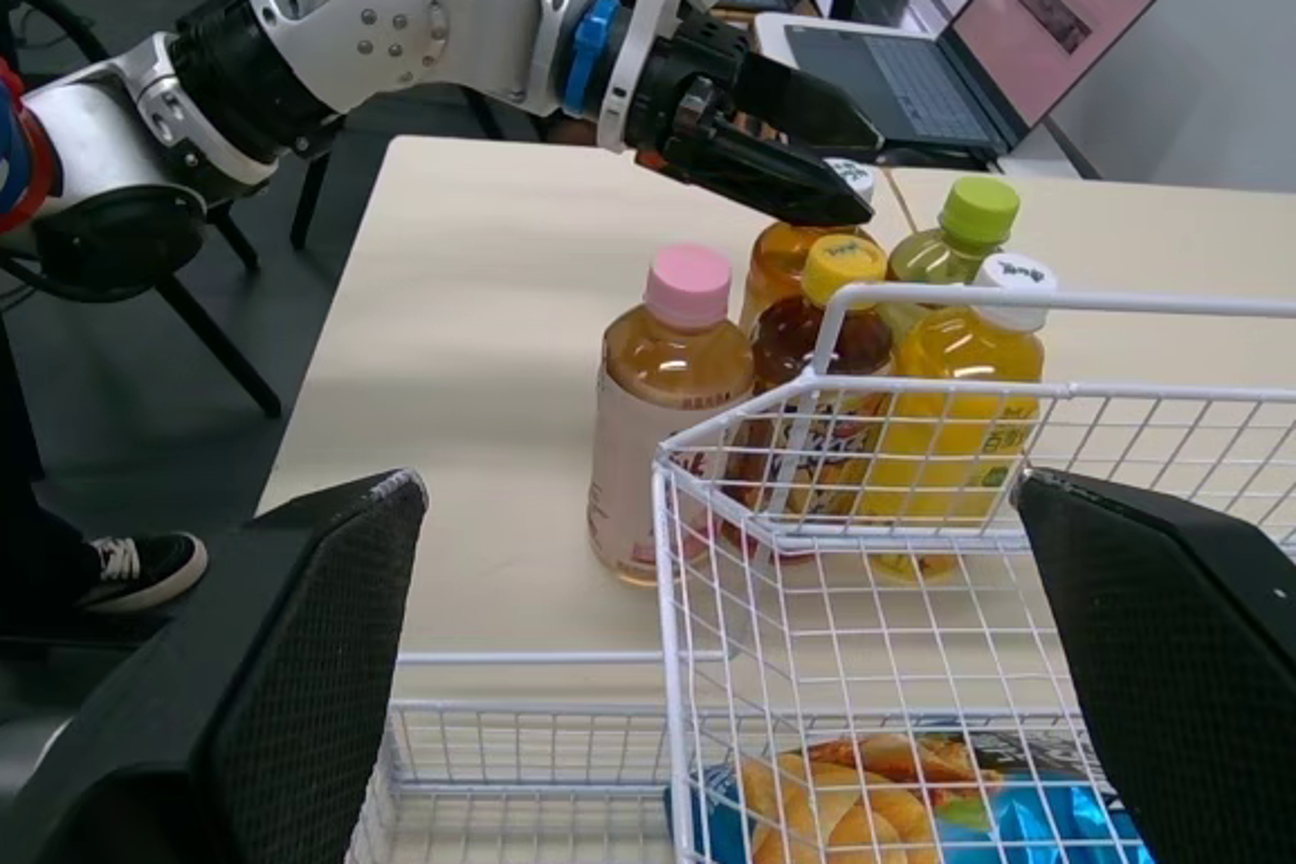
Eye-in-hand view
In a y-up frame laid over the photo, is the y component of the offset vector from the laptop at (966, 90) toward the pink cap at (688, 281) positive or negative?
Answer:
Negative.
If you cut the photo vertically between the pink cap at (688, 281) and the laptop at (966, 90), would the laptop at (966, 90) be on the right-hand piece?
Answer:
Yes.
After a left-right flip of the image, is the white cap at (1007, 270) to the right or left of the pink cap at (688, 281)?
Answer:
Left.
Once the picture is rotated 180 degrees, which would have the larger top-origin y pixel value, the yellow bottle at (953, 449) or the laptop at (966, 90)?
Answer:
The laptop.
